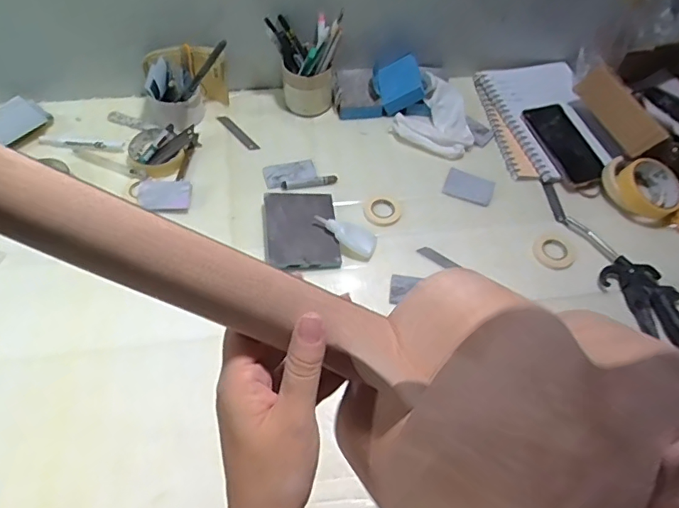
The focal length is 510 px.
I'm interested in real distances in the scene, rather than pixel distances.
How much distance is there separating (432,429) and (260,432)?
9.2cm

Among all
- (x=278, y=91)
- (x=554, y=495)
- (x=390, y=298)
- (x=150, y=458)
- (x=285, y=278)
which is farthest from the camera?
(x=278, y=91)

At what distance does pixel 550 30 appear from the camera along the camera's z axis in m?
0.83

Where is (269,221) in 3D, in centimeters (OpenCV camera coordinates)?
(-9.5, -4.4, 68.3)

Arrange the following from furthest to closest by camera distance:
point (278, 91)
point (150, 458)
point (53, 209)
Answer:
1. point (278, 91)
2. point (150, 458)
3. point (53, 209)

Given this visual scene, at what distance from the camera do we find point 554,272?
671 mm

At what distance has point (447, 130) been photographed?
0.80m

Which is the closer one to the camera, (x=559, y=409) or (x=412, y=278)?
(x=559, y=409)

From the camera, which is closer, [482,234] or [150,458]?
[150,458]

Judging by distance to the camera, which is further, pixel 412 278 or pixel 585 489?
pixel 412 278

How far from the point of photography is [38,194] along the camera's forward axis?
7.91 inches

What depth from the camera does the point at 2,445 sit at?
0.53m

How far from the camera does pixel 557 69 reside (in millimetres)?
789

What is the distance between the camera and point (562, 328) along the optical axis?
28.6 centimetres

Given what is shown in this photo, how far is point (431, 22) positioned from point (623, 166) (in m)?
0.39

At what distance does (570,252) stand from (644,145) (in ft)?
0.73

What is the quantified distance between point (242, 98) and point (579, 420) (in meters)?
0.72

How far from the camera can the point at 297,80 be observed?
782 mm

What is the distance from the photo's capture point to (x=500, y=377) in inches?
11.19

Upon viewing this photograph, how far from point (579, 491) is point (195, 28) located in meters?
0.81

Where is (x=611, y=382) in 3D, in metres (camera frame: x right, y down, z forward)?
(0.171, 0.081, 0.319)

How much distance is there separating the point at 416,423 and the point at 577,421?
0.12 metres

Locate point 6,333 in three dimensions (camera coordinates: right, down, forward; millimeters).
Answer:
(-392, 94, 595)
